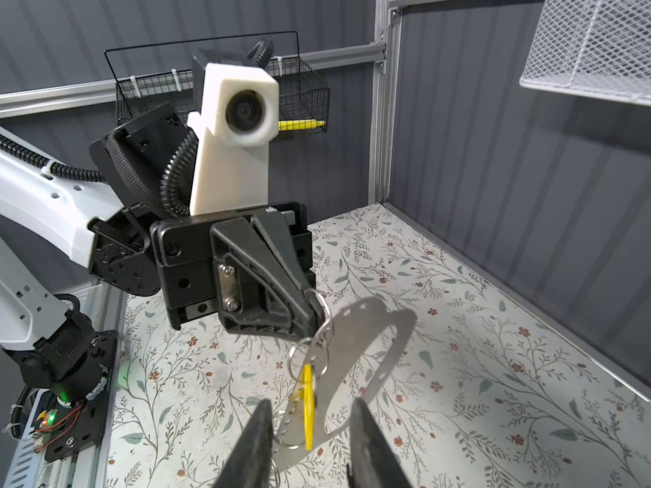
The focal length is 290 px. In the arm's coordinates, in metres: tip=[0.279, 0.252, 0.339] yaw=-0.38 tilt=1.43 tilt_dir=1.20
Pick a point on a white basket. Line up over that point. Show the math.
White basket: at (650, 52)
Spot straight below the gripper: below the image
Error right in the image ≈ 0.315 m
Error up in the image ≈ 0.262 m
Image right, in the arm's axes = (cos(yaw), sin(yaw)) = (cos(-0.38), sin(-0.38)) = (0.929, -0.371)
Image up, in the arm's axes = (-sin(yaw), cos(yaw)) = (0.371, 0.929)
Move = error right · image right + error up · image up = 0.315 · (0.929, -0.371) + 0.262 · (0.371, 0.929) = (0.390, 0.127) m
Target = tip + move = (0.279, 0.252) + (0.390, 0.127) = (0.669, 0.379) m
Length of the move = √(0.390² + 0.127²) = 0.410 m
Lined up to begin with (within 0.02 m)? 0.410 ≥ 0.02, so no
